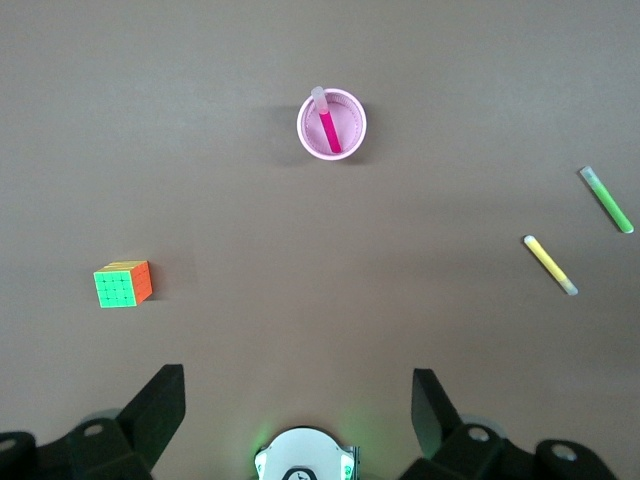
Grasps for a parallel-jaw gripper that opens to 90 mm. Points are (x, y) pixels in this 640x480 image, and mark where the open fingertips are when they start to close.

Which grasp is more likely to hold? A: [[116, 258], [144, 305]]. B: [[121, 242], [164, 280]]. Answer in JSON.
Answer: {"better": "A", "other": "slips"}

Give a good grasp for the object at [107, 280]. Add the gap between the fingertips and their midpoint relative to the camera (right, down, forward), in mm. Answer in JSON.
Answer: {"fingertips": [[102, 265], [146, 301]], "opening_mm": 90, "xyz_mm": [-324, 65, 632]}

